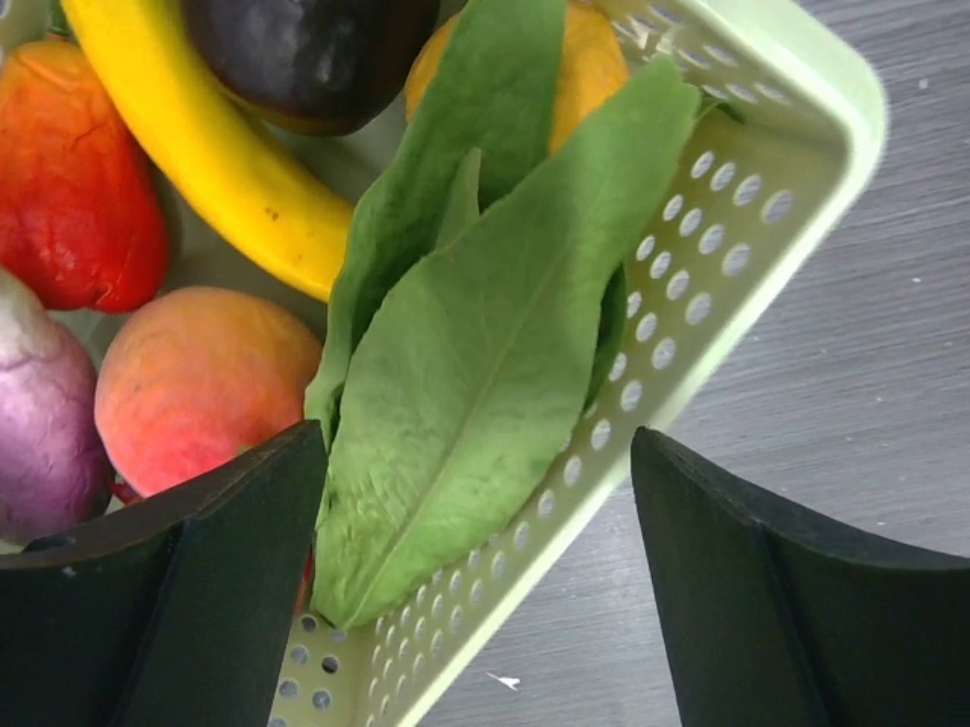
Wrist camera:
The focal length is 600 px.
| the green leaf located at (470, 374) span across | 2.2 in |
